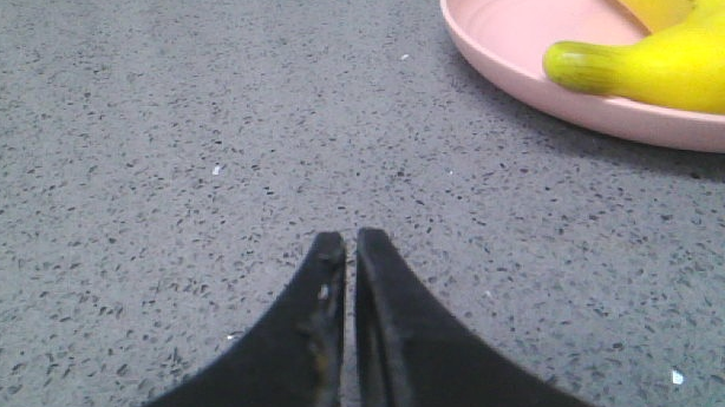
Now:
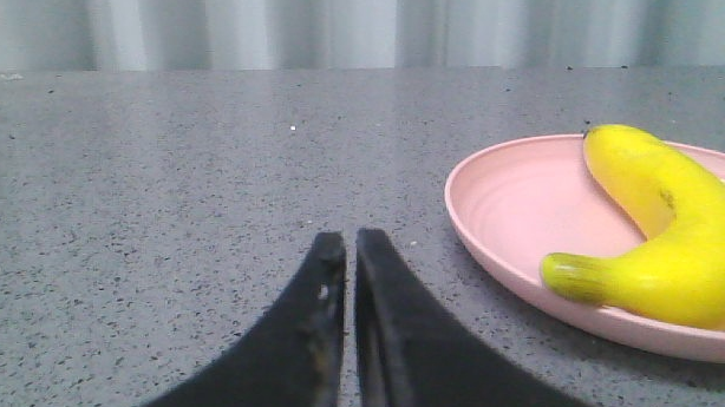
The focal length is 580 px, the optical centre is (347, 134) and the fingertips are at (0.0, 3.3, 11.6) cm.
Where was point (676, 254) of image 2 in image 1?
[694, 41]
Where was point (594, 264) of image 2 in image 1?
[604, 51]
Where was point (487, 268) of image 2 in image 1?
[483, 71]
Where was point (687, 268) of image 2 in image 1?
[705, 53]
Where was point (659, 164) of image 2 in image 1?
out of view
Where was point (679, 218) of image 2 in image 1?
[698, 9]
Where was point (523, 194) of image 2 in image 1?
[525, 3]
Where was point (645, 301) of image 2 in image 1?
[655, 88]
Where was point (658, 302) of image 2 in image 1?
[669, 89]
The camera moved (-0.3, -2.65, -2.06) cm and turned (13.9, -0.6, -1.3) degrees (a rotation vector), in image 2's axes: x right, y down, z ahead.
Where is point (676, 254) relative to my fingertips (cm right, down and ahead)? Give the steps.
Match in image 1: (694, 41)
Lens distortion: small
With the camera's turn undone = (694, 41) rotated by (-13.9, 0.6, 1.3) degrees = (700, 190)
Parallax in y = 190 - 254 = -64 px
Pixels from centre = 190 - 134 = 56 px
Depth = (focal length · move down - pixels from centre · move ahead) / parallax = (580 · (-2.65) - 56 · (-2.06)) / (-64) = (-1537 - (-115.36)) / (-64) = -1421.64 / (-64) = 22.2 cm
Right of the camera ≈ 12.4 cm
Down from the camera ≈ 4.5 cm
Offset = (right, down, depth) - fingertips = (12.4, 4.5, 22.2) - (0.0, 3.3, 11.6) = (12.4, 1.2, 10.6) cm
Between the fingers? no
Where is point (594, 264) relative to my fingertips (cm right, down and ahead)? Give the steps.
Match in image 1: (604, 51)
Lens distortion: small
With the camera's turn undone = (604, 51) rotated by (-13.9, 0.6, 1.3) degrees = (611, 198)
Parallax in y = 198 - 264 = -66 px
Pixels from centre = 198 - 134 = 64 px
Depth = (focal length · move down - pixels from centre · move ahead) / parallax = (580 · (-2.65) - 64 · (-2.06)) / (-66) = (-1537 - (-131.84)) / (-66) = -1405.16 / (-66) = 21.3 cm
Right of the camera = (x - centre x) · depth / focal length = (594 - 347) · 21.3 / 580 = 9.1 cm
Down from the camera = (y - centre y) · depth / focal length = (264 - 134) · 21.3 / 580 = 4.8 cm
Offset = (right, down, depth) - fingertips = (9.1, 4.8, 21.3) - (0.0, 3.3, 11.6) = (9.1, 1.5, 9.7) cm
Between the fingers? no
